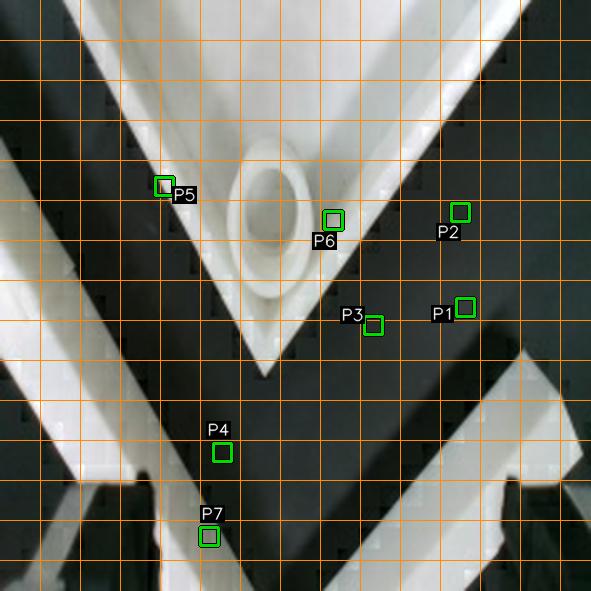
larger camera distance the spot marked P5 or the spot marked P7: the spot marked P7
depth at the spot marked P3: 0.198 m
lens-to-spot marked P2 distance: 0.191 m
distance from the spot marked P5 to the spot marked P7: 0.093 m
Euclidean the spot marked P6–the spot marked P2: 0.060 m
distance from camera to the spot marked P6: 0.180 m
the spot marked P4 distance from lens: 0.206 m
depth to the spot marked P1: 0.198 m
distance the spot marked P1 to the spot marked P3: 0.044 m
